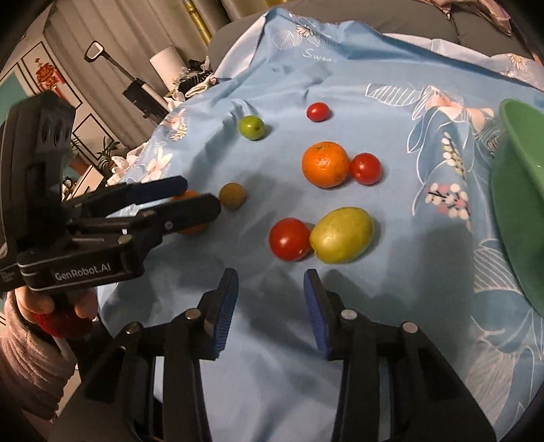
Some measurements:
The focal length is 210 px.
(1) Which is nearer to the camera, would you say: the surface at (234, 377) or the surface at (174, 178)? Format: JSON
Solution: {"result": "surface at (234, 377)"}
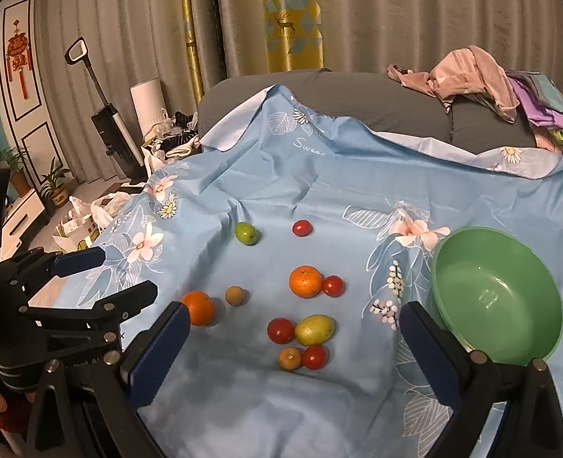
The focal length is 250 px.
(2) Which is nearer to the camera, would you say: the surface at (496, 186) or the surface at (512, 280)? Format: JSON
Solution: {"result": "surface at (512, 280)"}
